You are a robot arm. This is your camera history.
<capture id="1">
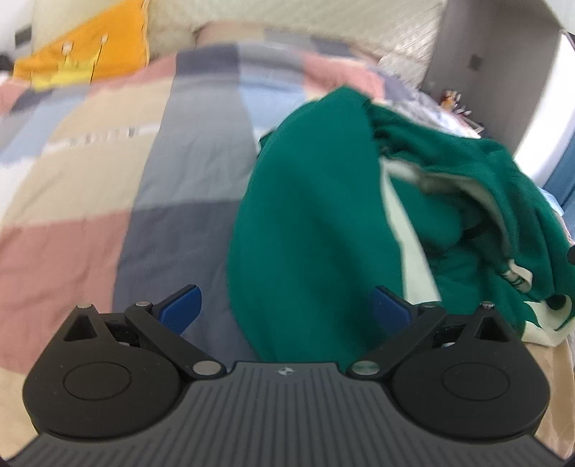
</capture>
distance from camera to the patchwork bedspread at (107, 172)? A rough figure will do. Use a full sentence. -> Along the camera's viewing axis, the patchwork bedspread at (107, 172) is 309 mm out.
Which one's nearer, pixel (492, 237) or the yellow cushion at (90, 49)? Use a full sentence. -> Of pixel (492, 237) and the yellow cushion at (90, 49), nearest the camera position is pixel (492, 237).
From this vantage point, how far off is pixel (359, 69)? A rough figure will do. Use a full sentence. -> Seen from the camera, pixel (359, 69) lies at a depth of 688 mm.
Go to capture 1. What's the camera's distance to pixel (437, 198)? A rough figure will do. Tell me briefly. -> The depth of pixel (437, 198) is 255 mm.
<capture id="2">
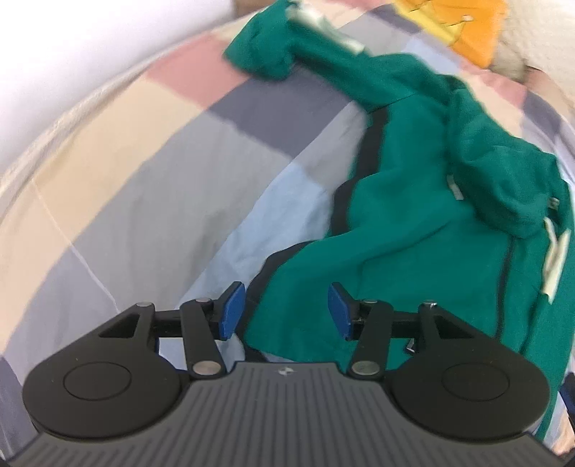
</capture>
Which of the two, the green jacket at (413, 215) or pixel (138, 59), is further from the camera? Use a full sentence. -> Measured from the camera, the farther of the green jacket at (413, 215) and pixel (138, 59) is pixel (138, 59).
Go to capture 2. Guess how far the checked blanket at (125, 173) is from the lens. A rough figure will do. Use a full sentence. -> Looking through the camera, the checked blanket at (125, 173) is about 312 mm away.
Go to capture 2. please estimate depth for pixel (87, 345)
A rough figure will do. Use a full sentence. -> From where the picture was taken, pixel (87, 345) is about 58 mm away.
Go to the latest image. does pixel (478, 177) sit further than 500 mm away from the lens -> no
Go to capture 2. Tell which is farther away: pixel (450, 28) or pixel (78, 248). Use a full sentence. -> Looking at pixel (450, 28) and pixel (78, 248), the one further back is pixel (450, 28).
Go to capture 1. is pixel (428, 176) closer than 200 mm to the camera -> no
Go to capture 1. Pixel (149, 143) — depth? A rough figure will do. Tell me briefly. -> The depth of pixel (149, 143) is 373 mm.
